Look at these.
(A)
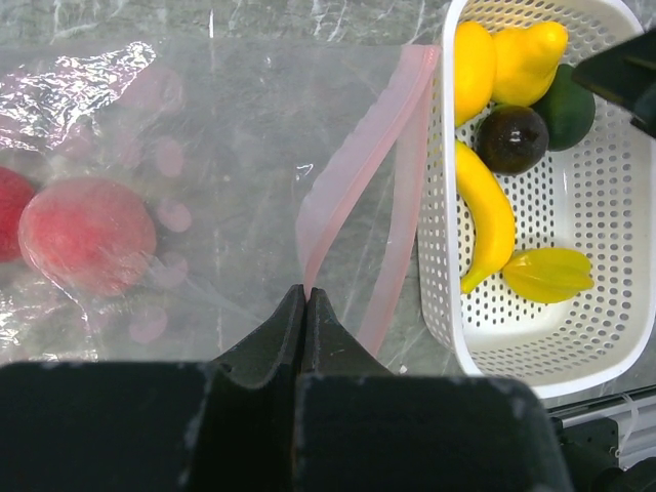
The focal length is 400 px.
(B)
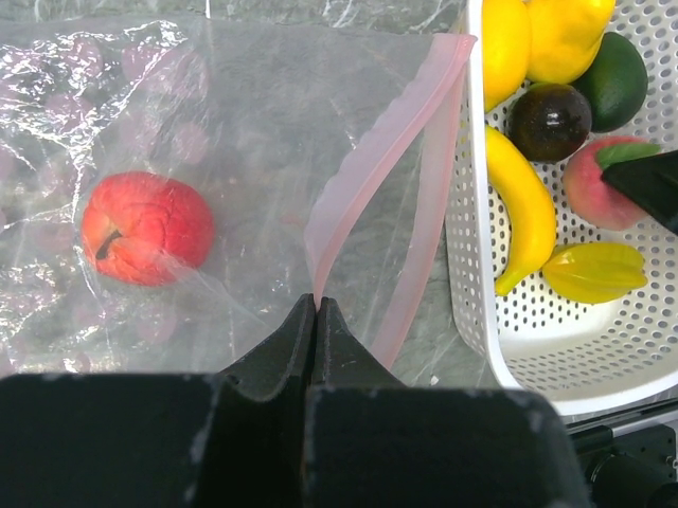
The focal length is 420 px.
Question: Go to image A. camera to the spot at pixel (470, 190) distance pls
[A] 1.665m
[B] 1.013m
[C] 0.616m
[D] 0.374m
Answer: D

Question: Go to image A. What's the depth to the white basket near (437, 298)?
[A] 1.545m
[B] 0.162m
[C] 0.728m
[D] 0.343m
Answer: D

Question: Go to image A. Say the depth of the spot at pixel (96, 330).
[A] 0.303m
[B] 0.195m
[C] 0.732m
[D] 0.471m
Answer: A

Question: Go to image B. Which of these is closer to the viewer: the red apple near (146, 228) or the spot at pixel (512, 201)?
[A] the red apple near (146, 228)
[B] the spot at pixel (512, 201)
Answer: A

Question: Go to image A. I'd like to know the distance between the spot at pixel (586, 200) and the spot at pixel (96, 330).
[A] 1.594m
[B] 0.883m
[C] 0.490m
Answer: C

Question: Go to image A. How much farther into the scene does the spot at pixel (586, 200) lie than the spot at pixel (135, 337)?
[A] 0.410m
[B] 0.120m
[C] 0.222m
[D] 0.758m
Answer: B

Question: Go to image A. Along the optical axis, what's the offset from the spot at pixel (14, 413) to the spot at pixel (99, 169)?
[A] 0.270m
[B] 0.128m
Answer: A

